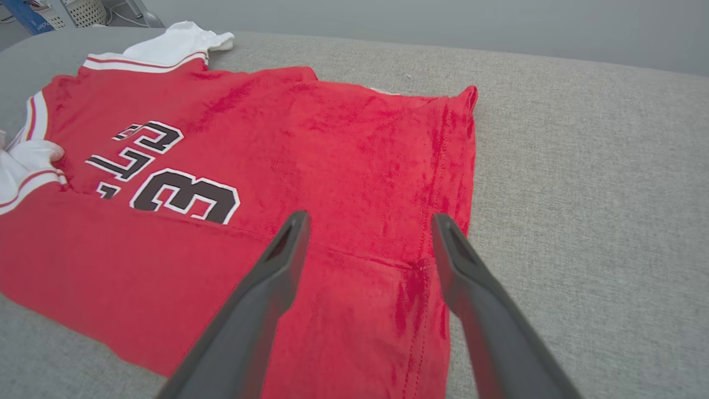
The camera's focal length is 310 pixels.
**Quick one: the surface at (260,350) or the surface at (585,38), which is farther out from the camera?**
The surface at (585,38).

**Depth reading at the surface at (620,180)? Use cm.**
Roughly 20 cm.

**What distance separates the surface at (612,148) from the camera? Use cm.**
Roughly 21 cm.

**Which lies at a shorter distance from the camera: the surface at (336,25) or the surface at (550,76)?**
The surface at (550,76).

**What's the spatial distance between the surface at (612,148) and the surface at (422,230)? Use cm.**
Roughly 15 cm.

**Is the surface at (422,230) less than 10 cm out from the lens? Yes or no?**
No.

